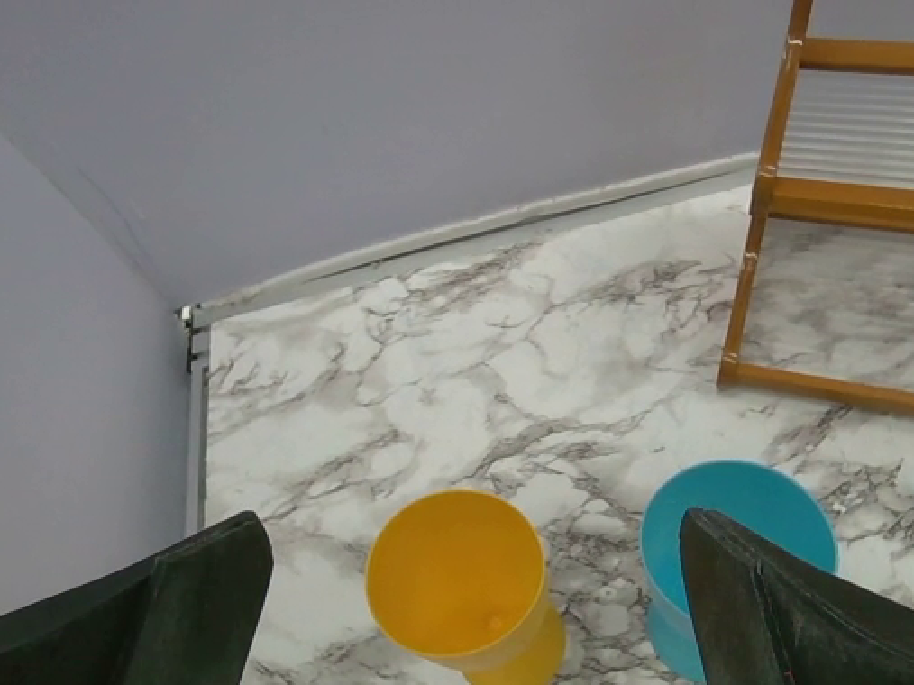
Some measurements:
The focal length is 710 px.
**For the gripper to distance itself from the orange cup seen at (455, 574), does it need to move left or right?**
Right

**Toward which side of the frame must the blue cup seen at (763, 500) be moved to get to the orange cup seen at (455, 574)? Say left or right.**
Left

